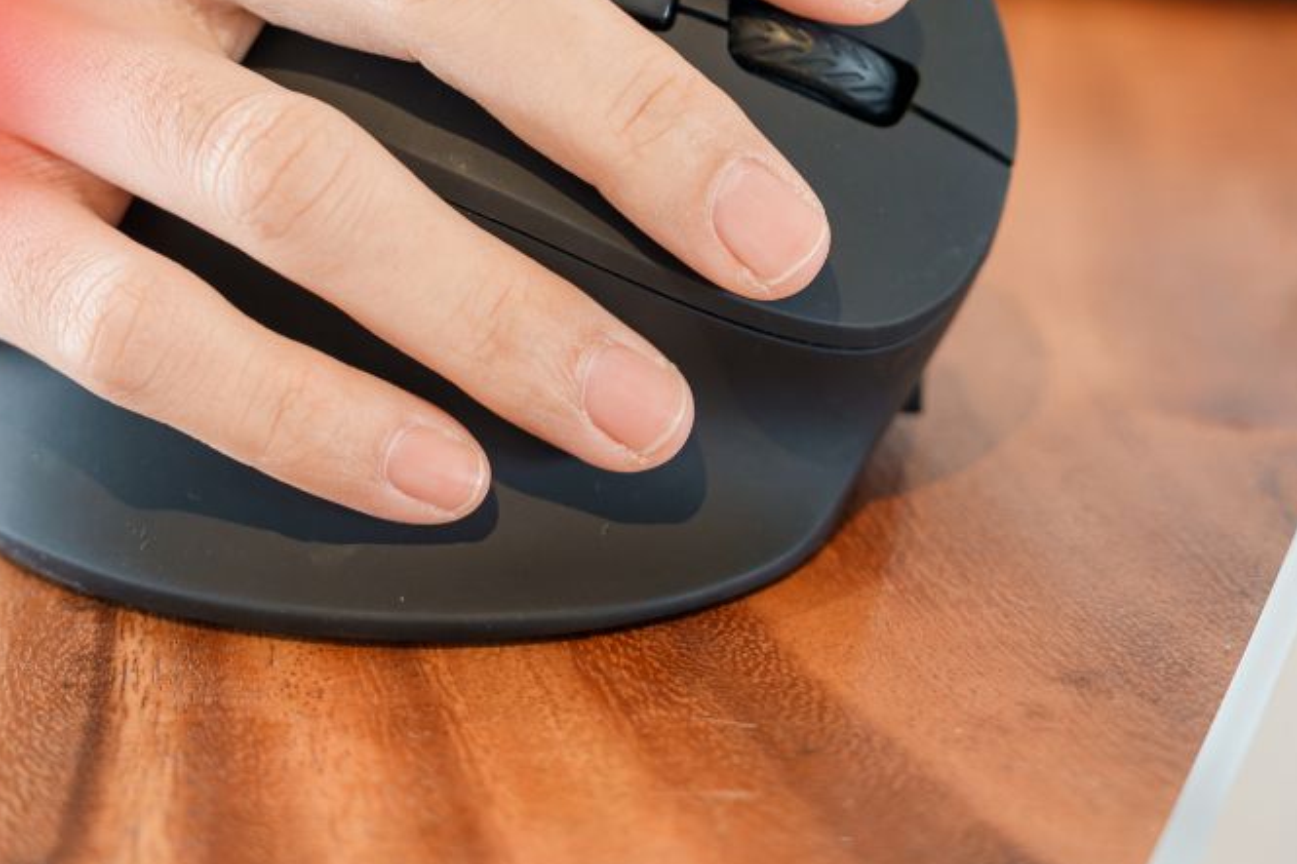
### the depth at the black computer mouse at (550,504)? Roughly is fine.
It's 292 millimetres away.

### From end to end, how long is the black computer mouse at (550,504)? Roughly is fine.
That's around 110 millimetres.

